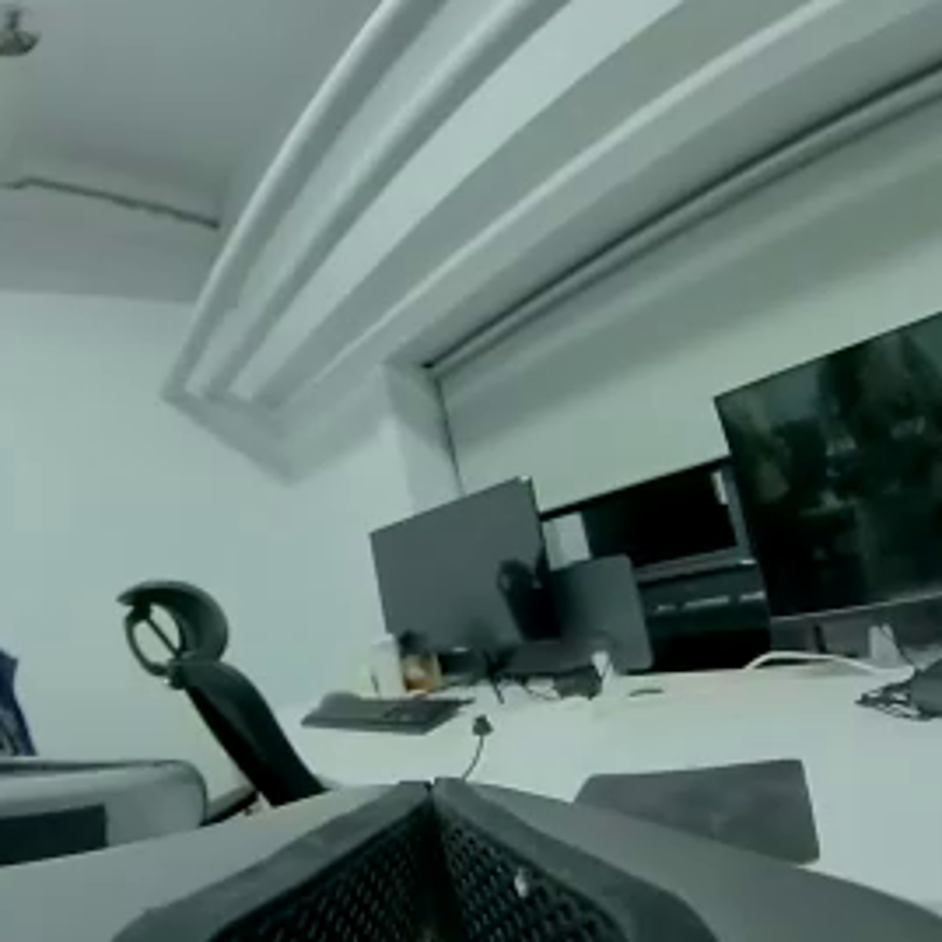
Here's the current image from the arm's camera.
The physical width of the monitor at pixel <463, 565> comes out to 0.34 meters.
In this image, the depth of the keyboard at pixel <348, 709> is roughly 1.21 meters.
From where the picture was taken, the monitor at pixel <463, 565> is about 1.22 meters away.
